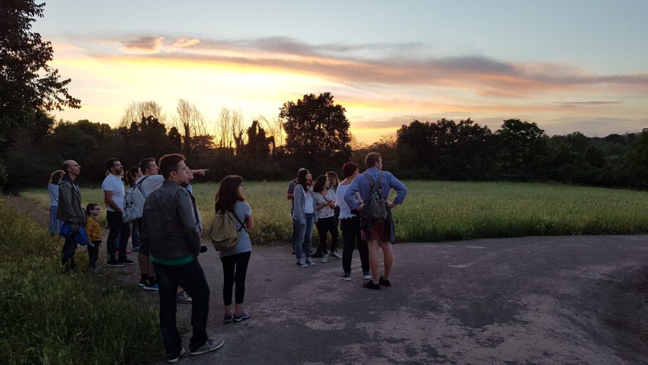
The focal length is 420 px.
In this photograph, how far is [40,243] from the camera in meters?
8.52

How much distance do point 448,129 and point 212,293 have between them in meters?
64.4

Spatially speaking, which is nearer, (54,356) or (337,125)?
(54,356)

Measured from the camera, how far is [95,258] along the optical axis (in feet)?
24.6

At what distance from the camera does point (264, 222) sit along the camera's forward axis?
40.2 feet

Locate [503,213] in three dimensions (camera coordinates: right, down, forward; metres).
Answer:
(6.32, 1.10, 14.90)

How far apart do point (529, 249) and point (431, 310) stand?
5927 millimetres

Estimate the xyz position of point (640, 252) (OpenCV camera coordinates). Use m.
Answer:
(7.81, 1.72, 10.42)

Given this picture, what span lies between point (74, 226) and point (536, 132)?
72184mm

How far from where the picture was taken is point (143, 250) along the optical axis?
6414 millimetres

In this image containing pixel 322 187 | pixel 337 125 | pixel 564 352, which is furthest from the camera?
pixel 337 125

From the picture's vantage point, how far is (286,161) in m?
60.6

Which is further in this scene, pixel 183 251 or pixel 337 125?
pixel 337 125

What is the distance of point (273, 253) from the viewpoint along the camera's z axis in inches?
396

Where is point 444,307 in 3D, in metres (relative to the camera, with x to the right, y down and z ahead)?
(1.69, 1.74, 5.93)

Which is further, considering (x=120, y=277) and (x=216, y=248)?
(x=120, y=277)

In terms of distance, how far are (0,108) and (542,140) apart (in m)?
69.9

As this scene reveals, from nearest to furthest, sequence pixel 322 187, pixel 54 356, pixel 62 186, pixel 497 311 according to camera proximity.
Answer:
pixel 54 356 < pixel 497 311 < pixel 62 186 < pixel 322 187

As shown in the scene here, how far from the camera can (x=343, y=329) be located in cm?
508

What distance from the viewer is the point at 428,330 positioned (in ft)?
16.5

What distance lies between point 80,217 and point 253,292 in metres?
3.19

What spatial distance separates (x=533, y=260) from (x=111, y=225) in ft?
28.5

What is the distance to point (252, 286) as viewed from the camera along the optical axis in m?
7.05
